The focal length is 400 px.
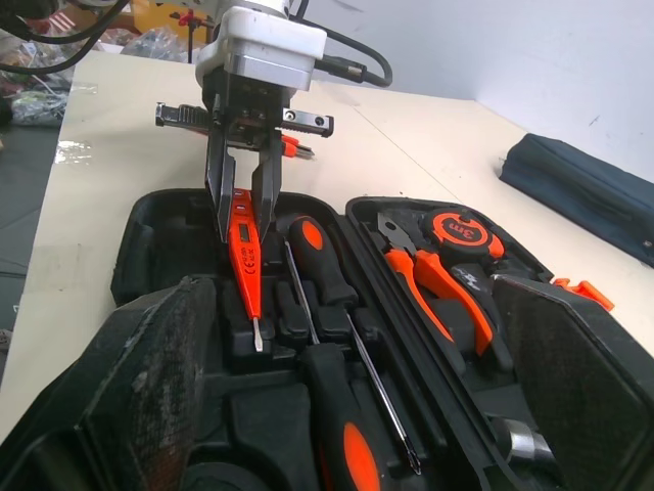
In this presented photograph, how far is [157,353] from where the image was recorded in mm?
65

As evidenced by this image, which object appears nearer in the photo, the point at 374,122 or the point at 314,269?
the point at 314,269

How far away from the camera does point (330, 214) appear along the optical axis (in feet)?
1.00

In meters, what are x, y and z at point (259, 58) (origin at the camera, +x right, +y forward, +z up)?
(-0.031, 0.185, 0.087)

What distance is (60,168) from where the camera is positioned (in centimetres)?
32.1

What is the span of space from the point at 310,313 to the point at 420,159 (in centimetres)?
37.1

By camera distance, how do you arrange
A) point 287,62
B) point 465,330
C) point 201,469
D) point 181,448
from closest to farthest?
point 181,448 → point 201,469 → point 287,62 → point 465,330

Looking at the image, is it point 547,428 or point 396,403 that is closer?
point 547,428

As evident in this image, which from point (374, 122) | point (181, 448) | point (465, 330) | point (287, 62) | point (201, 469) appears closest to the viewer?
point (181, 448)

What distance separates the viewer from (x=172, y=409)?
0.226 ft

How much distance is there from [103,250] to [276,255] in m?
0.11

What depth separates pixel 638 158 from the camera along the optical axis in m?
0.64

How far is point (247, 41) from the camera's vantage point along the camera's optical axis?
0.589 ft

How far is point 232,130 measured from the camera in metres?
0.25

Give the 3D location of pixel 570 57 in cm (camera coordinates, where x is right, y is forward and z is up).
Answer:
(44.5, 72.2, 34.3)

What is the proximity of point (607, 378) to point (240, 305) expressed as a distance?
0.18 meters

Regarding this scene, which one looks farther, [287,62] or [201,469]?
[287,62]

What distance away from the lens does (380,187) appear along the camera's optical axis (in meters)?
0.43

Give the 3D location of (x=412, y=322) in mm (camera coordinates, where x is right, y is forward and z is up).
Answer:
(49, 231, -44)

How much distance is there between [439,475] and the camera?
0.17 metres

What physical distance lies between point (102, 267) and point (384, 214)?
0.21 m

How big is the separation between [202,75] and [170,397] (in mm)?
230

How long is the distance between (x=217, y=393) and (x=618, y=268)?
430 mm
